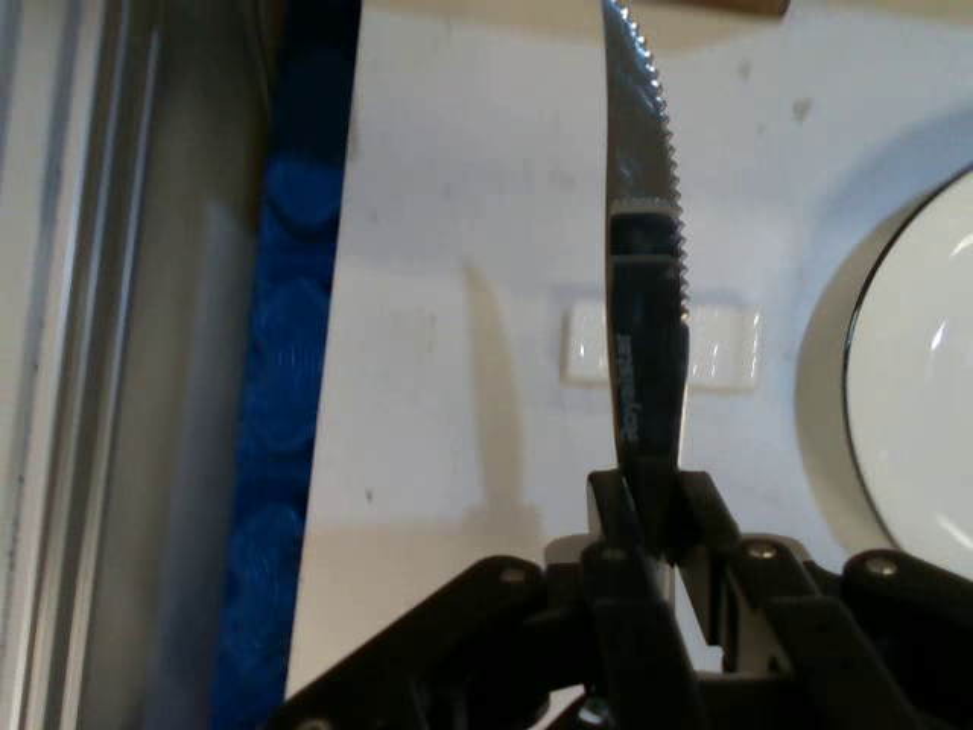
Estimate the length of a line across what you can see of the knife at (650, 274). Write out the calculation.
True span ≈ 1.4 cm
Opposite edges: (606, 277), (682, 273)
Span in pixels = √((682 − 606)² + (277 − 273)²) = 76 px
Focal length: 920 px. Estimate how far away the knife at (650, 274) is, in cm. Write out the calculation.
Distance from the camera = focal length × true span / span in pixels = 920 × 1.4 / 76 = 16.9 cm
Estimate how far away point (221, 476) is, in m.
0.70
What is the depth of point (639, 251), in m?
0.17
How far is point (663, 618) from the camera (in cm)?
11.2
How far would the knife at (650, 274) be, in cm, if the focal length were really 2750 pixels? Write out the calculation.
Distance from the camera = focal length × true span / span in pixels = 2750 × 1.4 / 76 = 50.7 cm
